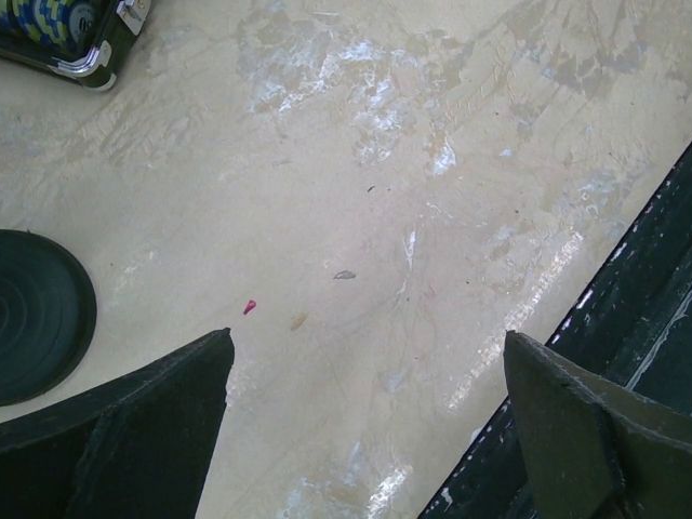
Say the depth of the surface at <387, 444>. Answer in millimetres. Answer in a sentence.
Seen from the camera, the surface at <387, 444> lies at a depth of 308 mm.

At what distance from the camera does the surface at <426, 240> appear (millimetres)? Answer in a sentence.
The camera is separated from the surface at <426, 240> by 327 mm.

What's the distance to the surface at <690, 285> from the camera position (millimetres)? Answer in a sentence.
The z-distance from the camera to the surface at <690, 285> is 319 mm.

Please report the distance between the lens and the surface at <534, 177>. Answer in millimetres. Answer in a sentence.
The distance from the camera to the surface at <534, 177> is 334 mm.

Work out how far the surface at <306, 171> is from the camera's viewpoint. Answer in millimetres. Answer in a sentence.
The surface at <306, 171> sits 332 mm from the camera.

